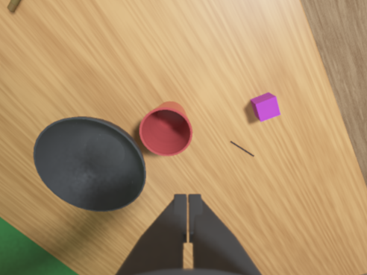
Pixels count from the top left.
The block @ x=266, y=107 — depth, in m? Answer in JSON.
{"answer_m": 0.298}
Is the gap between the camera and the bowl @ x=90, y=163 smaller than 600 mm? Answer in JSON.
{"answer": true}
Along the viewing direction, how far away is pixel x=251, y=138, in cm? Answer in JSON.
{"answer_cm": 35.4}
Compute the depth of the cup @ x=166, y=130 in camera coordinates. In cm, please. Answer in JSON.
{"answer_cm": 34.2}
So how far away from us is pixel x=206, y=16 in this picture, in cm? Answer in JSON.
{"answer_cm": 27.8}
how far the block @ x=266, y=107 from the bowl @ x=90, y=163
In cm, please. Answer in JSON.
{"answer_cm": 33.1}
